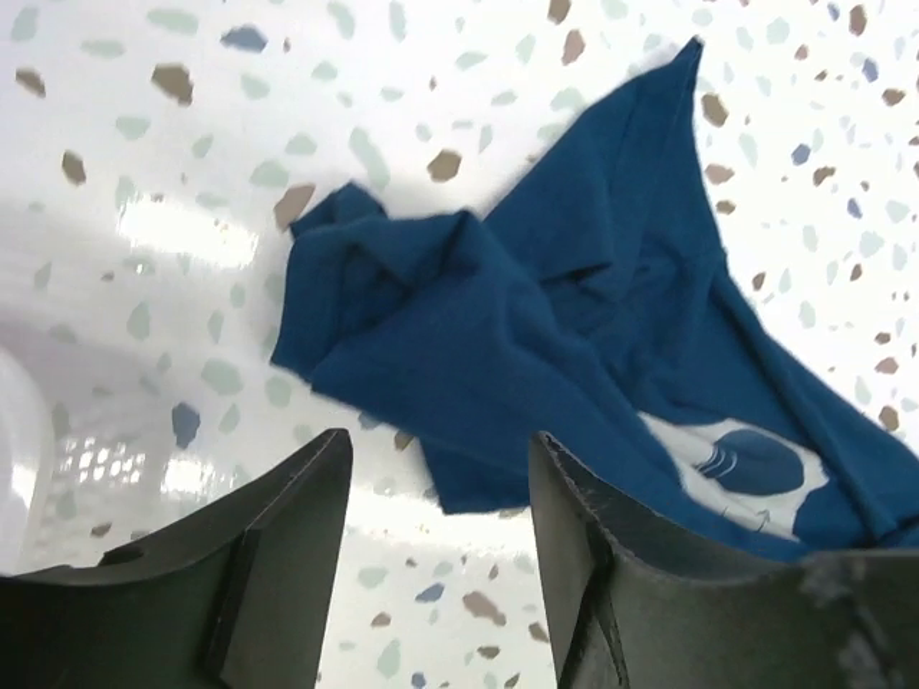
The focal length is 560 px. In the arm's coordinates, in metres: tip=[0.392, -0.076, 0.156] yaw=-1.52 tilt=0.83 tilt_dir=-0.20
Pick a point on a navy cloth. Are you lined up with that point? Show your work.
Navy cloth: at (572, 312)
Going straight down, the gripper lands at: (384, 392)
Offset right in the image ≈ 0.106 m
Offset up in the image ≈ 0.037 m
Image right, in the arm's axes = (cos(yaw), sin(yaw)) = (cos(-1.52), sin(-1.52)) = (0.051, -0.999)
Image up, in the arm's axes = (-sin(yaw), cos(yaw)) = (0.999, 0.051)
Move = offset right × image right + offset up × image up = 0.106 × (0.051, -0.999) + 0.037 × (0.999, 0.051) = (0.042, -0.104) m
Target = tip + move = (0.392, -0.076) + (0.042, -0.104) = (0.434, -0.180) m
Distance to move = √(0.042² + (-0.104)²) = 0.112 m
Lined up (within 0.02 m)? 0.112 ≥ 0.02, so no
